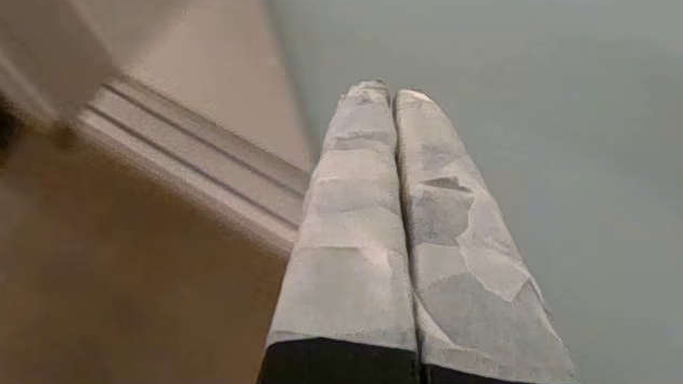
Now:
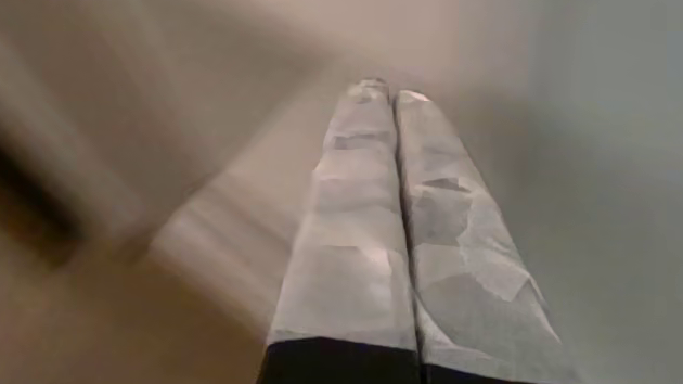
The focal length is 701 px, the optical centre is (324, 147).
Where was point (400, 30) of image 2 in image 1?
out of view
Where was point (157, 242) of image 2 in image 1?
[75, 135]
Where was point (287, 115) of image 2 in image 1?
[180, 24]
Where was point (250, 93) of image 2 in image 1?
[143, 2]
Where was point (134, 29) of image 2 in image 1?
out of view
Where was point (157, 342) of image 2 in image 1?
[82, 219]
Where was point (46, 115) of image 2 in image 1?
out of view
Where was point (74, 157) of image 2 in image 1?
out of view
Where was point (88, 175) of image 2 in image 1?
[6, 69]
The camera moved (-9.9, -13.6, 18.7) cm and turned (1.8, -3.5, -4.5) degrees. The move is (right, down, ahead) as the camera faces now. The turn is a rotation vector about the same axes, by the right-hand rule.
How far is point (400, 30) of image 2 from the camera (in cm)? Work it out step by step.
In image 1: out of view, so can't triangulate
Estimated depth ≈ 41.5 cm
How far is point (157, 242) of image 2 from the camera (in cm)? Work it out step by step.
In image 1: (75, 135)
Lens distortion: small
Without the rotation = (75, 135) rotated by (-1.8, 3.5, 4.5) degrees = (123, 140)
Disparity in y = 140 − 242 = -102 px
Pixels from centre = 140 − 147 = -7 px
Depth = (focal length × move down − pixels from centre × move ahead) / disparity = (701 × (-13.6) − (-7) × 18.7) / (-102) = (-9533.6 − (-130.9)) / (-102) = -9402.7 / (-102) = 92.2 cm
